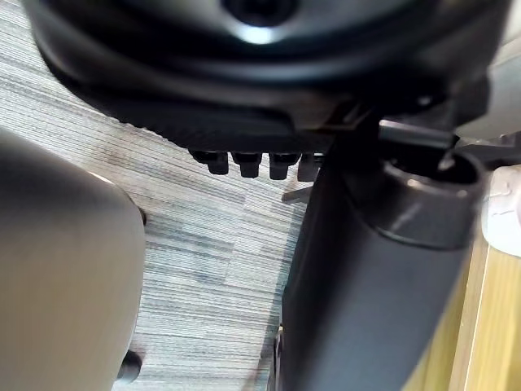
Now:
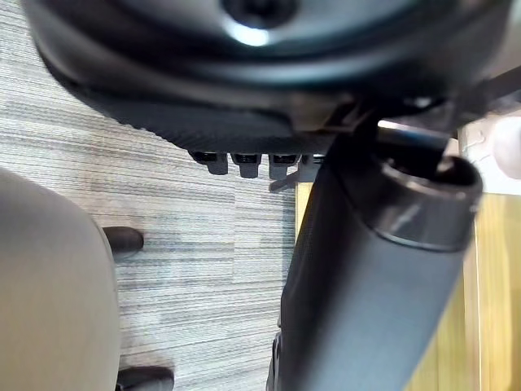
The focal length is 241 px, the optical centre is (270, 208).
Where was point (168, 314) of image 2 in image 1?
[152, 299]
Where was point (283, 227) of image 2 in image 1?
[288, 240]
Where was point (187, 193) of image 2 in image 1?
[199, 185]
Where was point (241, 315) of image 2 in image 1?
[224, 319]
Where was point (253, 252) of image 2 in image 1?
[251, 258]
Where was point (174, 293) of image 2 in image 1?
[163, 280]
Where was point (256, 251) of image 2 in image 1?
[254, 257]
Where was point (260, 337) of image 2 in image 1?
[238, 346]
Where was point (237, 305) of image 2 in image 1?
[222, 308]
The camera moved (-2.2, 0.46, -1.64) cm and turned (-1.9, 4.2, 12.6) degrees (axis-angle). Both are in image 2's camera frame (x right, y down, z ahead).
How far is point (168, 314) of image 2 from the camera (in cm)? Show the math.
Match in image 1: (152, 299)
Lens distortion: small
With the camera's turn undone = (152, 299) rotated by (1.9, -4.2, -12.6) degrees = (154, 319)
Parallax in x = 154 - 168 = -14 px
Pixels from centre = 154 - 270 = -116 px
Depth = (focal length × move right - pixels from centre × move ahead) / parallax = (241 × (-2.2) - (-116) × (-1.64)) / (-14) = (-530.2 - 190.24) / (-14) = -720.44 / (-14) = 51.5 cm
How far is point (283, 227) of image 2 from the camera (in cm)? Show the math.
Match in image 1: (288, 240)
Lens distortion: small
With the camera's turn undone = (288, 240) rotated by (1.9, -4.2, -12.6) degrees = (276, 229)
Parallax in x = 276 - 283 = -7 px, too small to triangulate
Estimated depth ≈ 64.7 cm
